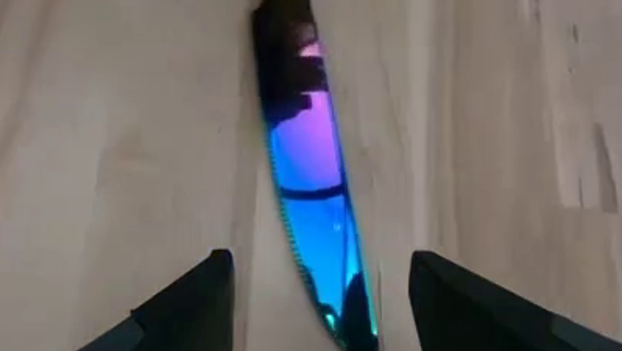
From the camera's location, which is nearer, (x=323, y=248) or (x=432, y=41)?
(x=323, y=248)

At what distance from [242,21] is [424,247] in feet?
0.281

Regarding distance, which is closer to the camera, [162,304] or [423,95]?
[162,304]

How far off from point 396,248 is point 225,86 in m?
0.067

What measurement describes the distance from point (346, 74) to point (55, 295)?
0.334 feet

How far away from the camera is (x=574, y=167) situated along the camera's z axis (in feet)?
0.510

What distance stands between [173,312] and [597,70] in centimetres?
15.4

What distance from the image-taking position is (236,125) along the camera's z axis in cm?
14.4

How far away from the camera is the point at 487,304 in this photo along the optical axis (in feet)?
0.263

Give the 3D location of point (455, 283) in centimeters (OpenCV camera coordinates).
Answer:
(2.5, 1.9, 8.9)

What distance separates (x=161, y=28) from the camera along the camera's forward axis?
14.9 centimetres

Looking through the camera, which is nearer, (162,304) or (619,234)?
(162,304)

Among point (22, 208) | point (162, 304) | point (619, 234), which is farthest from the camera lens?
point (619, 234)

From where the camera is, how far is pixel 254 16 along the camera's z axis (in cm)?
15.4

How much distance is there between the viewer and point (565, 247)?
148mm

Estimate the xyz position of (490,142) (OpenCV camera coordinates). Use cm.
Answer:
(5.3, -1.0, 15.4)

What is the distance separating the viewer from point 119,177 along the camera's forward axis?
0.135 m

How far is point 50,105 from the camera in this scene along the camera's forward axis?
13.8 cm

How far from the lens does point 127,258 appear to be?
0.424 ft

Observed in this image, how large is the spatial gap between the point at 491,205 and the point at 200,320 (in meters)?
0.102

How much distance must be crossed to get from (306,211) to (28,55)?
92 mm

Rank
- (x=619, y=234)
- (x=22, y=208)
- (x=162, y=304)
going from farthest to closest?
(x=619, y=234), (x=22, y=208), (x=162, y=304)

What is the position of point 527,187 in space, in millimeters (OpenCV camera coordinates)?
(62, 4, 151)
